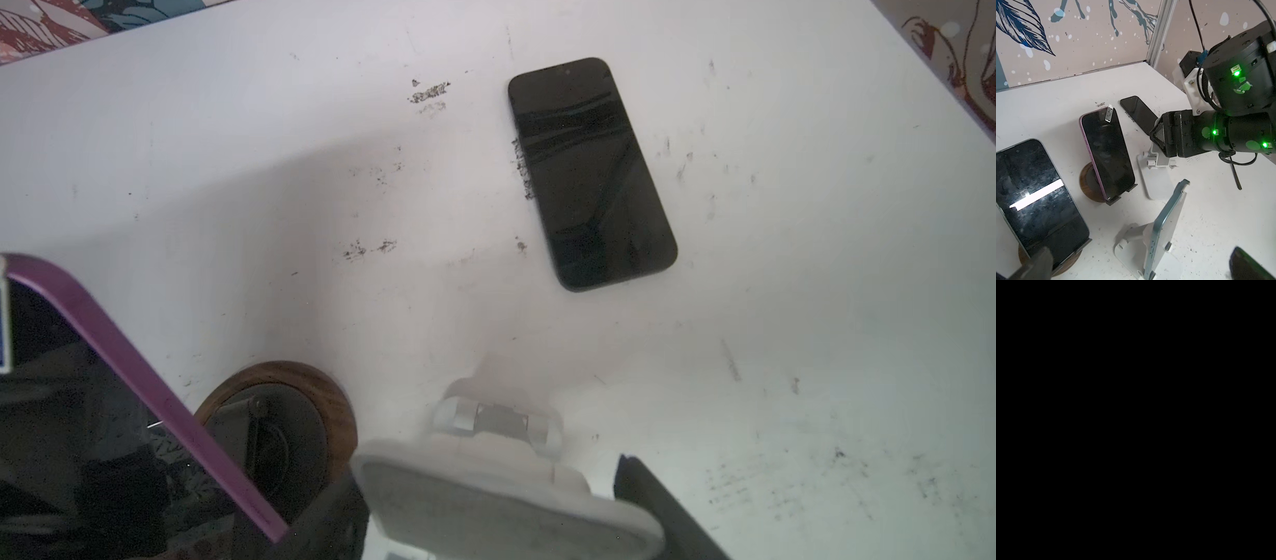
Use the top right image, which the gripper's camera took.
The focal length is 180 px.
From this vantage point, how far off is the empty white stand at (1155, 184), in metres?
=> Around 0.403 m
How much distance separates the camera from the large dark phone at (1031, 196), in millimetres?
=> Around 217 mm
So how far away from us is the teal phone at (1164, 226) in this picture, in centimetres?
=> Around 17.9 cm
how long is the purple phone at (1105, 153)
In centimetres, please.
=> Around 15.0 cm
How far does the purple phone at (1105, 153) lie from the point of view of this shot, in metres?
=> Around 0.307 m
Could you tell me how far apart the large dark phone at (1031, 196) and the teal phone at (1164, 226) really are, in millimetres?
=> Around 161 mm
